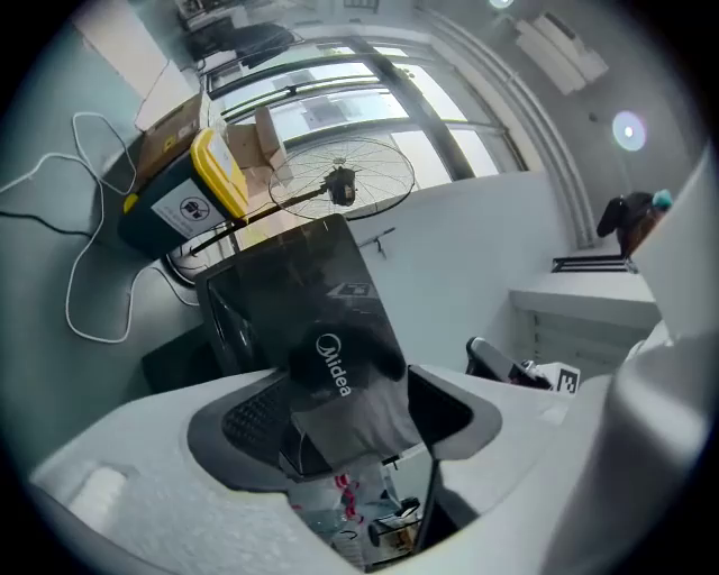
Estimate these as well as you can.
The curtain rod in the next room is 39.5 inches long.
Looking at this photo, what's the depth of the white wall at [472, 247]? Tell me briefly. -> It's about 1.32 m away.
what depth is the surface at [328, 138] at
Tell me briefly. -> Somewhere near 1.44 m.
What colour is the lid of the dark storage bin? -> Yellow
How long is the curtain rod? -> The curtain rod is 39.5 inches long.
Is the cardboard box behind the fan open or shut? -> The cardboard box is open.
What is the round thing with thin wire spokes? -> It is a fan with a wire guard.
What's the distance from my viewpoint to the surface at [457, 366]? Tell me briefly. -> Maybe 1.33 m.
